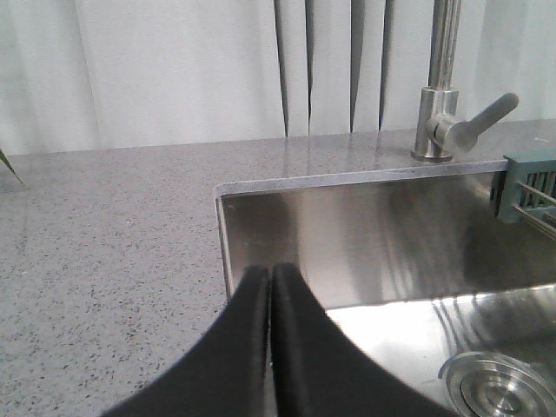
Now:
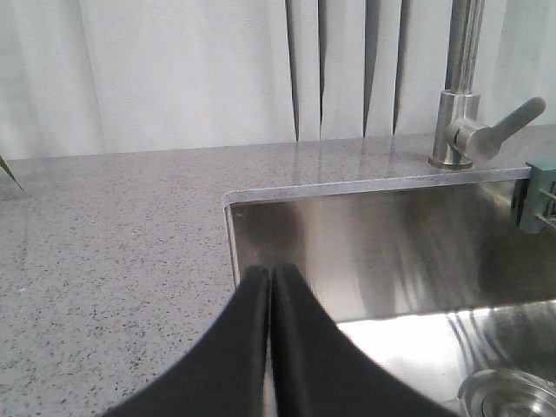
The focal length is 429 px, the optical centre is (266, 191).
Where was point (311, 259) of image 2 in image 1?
[299, 248]
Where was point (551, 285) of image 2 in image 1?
[529, 273]
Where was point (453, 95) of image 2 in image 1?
[433, 92]
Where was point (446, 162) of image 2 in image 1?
[427, 155]
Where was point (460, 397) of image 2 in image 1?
[440, 378]
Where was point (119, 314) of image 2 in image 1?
[115, 292]
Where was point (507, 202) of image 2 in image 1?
[487, 194]
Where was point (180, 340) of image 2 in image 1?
[172, 315]
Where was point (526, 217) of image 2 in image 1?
[504, 208]
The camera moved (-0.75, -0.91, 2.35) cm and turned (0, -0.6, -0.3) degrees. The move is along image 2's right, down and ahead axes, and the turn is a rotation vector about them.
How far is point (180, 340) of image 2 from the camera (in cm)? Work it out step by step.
In image 1: (172, 315)
Lens distortion: small
With the camera's turn undone = (172, 315) rotated by (0, 0.6, 0.3) degrees = (176, 314)
Disparity in y = 314 - 340 = -26 px
Pixels from centre = 314 - 191 = 123 px
Depth = (focal length · move down - pixels from centre · move ahead) / disparity = (429 · (-0.91) - 123 · 2.35) / (-26) = (-390.39 - 289.05) / (-26) = -679.44 / (-26) = 26.1 cm
